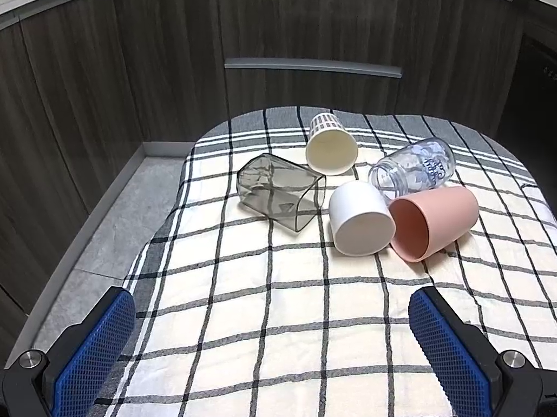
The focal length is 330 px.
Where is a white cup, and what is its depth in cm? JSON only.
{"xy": [361, 222], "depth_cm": 33.3}
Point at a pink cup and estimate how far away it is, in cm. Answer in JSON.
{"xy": [430, 219], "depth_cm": 31.4}
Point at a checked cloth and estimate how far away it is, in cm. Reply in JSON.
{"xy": [270, 392], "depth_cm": 25.0}
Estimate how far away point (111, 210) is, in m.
1.15
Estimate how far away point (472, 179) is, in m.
0.47
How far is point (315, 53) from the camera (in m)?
1.00
